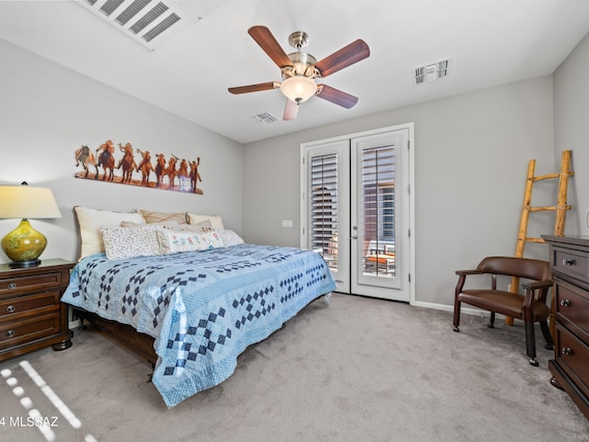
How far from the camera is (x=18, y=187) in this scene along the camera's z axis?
6.86ft

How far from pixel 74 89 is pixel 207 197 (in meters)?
2.04

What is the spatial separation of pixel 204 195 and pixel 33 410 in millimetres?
3123

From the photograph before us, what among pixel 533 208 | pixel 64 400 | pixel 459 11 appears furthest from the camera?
pixel 533 208

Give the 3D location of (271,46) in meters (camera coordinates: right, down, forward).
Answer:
(-0.15, -1.21, 1.71)

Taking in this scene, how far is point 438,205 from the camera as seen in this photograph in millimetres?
3162

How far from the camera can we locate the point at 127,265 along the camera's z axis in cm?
211

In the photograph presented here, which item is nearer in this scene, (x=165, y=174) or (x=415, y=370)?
(x=415, y=370)

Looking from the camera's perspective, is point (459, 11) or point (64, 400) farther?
point (459, 11)

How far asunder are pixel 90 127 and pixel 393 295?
169 inches

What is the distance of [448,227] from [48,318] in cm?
421

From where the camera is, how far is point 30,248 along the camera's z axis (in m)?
2.17

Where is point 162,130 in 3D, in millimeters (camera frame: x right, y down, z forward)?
(-1872, -1273, 3552)

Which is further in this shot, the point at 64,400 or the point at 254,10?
the point at 254,10

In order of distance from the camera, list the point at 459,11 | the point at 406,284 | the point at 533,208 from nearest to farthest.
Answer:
the point at 459,11
the point at 533,208
the point at 406,284

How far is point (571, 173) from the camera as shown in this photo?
229 cm

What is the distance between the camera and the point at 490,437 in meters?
1.25

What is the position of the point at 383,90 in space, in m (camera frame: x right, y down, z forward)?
(1.08, -1.58, 2.99)

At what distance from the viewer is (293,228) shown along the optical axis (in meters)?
4.34

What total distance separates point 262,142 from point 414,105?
8.64ft

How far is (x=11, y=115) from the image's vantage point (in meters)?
2.35

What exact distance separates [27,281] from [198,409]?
1.78 m

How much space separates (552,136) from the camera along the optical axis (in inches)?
102
